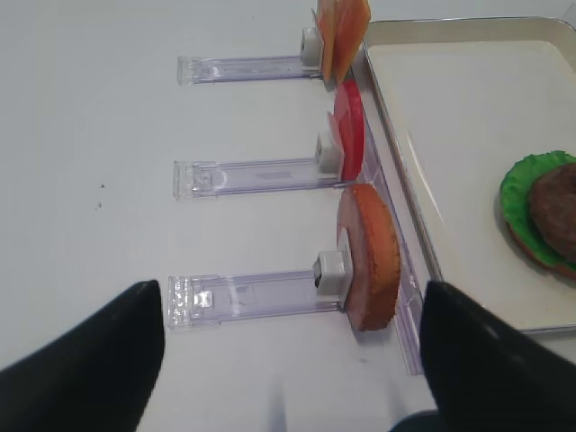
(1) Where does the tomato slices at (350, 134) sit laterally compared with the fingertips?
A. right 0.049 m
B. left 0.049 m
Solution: A. right 0.049 m
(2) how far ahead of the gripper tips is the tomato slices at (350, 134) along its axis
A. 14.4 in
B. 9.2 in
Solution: B. 9.2 in
